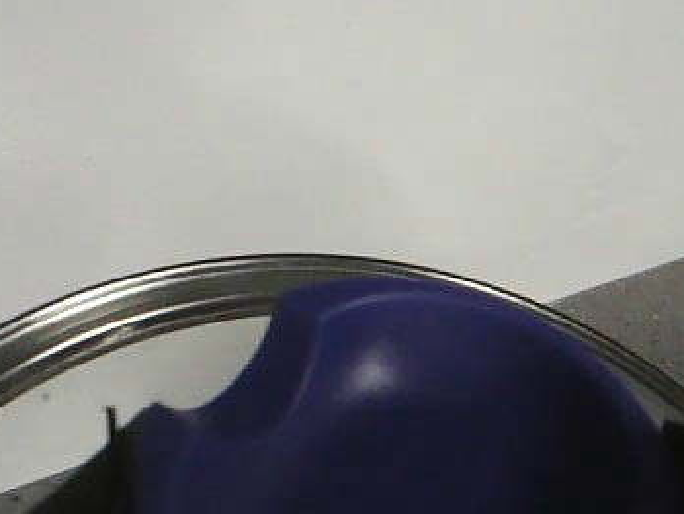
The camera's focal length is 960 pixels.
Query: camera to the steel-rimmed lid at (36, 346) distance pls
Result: 17.8 centimetres
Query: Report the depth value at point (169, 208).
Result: 37.3 centimetres
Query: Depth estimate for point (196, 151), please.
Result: 36.4 centimetres
